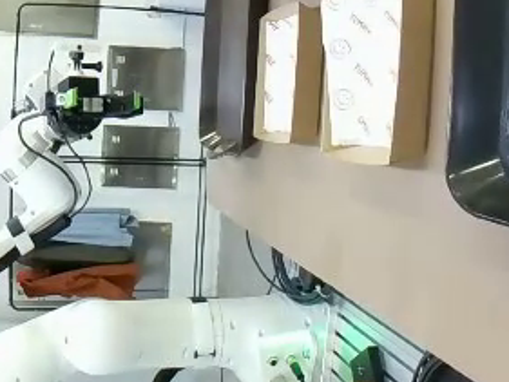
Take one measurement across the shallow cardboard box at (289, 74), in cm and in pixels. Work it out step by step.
Actual span ≈ 14.7 cm
Edges: (286, 142), (293, 3)
Apparent span = √((293 - 286)² + (142 - 3)²) = 139 px
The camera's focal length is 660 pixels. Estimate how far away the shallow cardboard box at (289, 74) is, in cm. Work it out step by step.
Distance from the camera = focal length · actual span / apparent span = 660 · 14.7 / 139 = 69.8 cm
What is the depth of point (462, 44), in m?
0.363
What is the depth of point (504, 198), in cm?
33.4
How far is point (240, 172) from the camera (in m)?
0.930
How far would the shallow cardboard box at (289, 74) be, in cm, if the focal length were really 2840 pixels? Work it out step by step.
Distance from the camera = focal length · actual span / apparent span = 2840 · 14.7 / 139 = 300.3 cm
